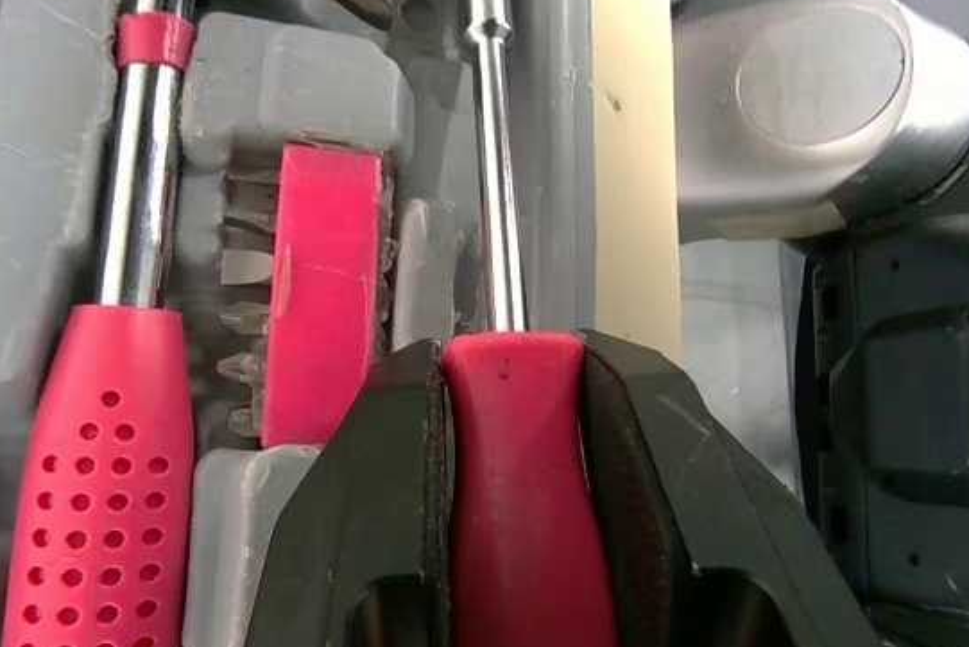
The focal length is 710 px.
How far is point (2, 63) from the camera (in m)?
0.106
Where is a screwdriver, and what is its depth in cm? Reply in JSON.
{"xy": [489, 124], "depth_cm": 11.7}
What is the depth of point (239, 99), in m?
0.113
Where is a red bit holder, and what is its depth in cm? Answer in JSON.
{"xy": [326, 289], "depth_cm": 10.9}
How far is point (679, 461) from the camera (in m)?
0.068
